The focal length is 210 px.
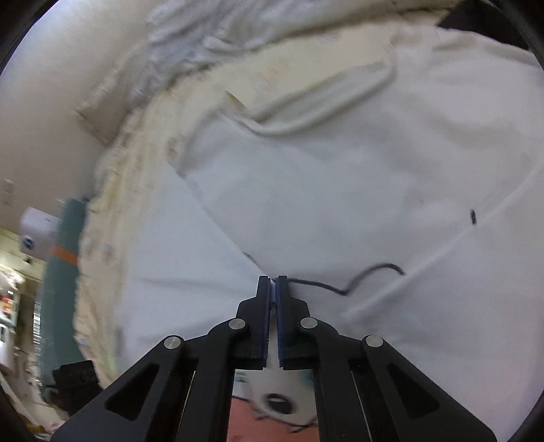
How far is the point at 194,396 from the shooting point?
0.134ft

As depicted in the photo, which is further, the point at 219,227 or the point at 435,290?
the point at 219,227

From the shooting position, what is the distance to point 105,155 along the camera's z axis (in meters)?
0.901

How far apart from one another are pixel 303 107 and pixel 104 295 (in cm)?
52.9

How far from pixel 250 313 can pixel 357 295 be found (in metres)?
0.056

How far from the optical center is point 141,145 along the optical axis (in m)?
0.525

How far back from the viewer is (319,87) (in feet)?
0.532

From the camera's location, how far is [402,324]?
3.19 inches

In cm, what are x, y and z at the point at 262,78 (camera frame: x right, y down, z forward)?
(-1.1, -19.7, 22.8)

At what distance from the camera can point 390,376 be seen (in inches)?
1.76

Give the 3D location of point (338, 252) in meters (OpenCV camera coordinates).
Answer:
(0.038, 0.014, 0.114)

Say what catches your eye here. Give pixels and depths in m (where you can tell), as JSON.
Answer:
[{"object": "orange band", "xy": [65, 258]}, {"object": "white box", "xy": [36, 235]}, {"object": "white T-shirt", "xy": [340, 204], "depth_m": 0.121}, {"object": "crumpled grey-white blanket", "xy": [190, 44]}, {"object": "cream bedsheet", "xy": [143, 163], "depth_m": 0.440}, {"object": "dark thread", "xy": [360, 275]}]

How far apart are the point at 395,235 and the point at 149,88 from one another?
3.463 feet

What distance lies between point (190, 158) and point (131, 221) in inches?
8.73

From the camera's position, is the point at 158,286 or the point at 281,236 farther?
the point at 158,286

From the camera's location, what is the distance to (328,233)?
12.1 centimetres

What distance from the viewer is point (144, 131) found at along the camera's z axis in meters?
0.576

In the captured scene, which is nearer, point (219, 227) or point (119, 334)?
point (219, 227)
